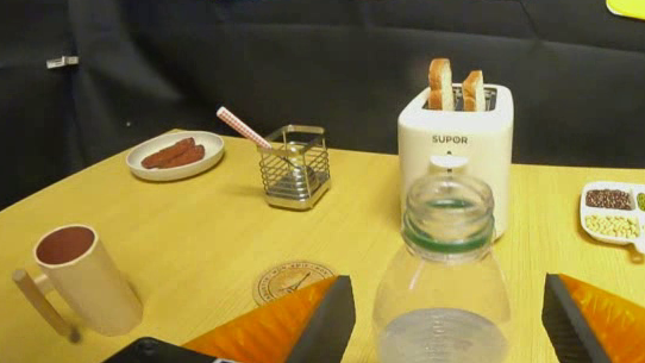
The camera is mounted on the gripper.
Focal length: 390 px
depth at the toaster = 14.7 inches
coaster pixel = <290, 279>
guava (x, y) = guava not found
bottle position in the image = <442, 311>
